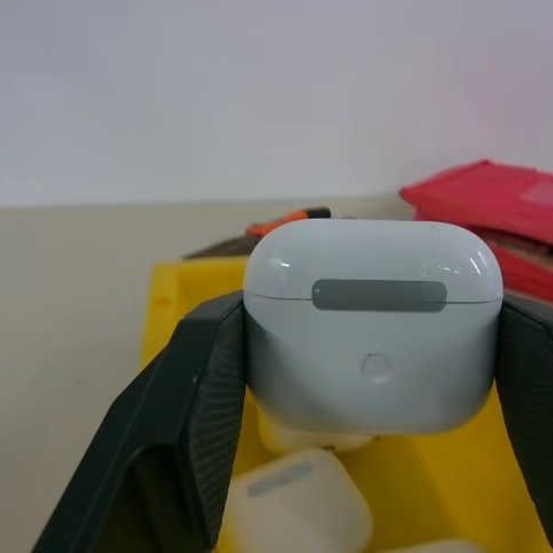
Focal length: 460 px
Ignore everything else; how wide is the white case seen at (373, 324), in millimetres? Roughly 49 millimetres
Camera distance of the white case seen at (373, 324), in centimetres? Roughly 8.6 centimetres
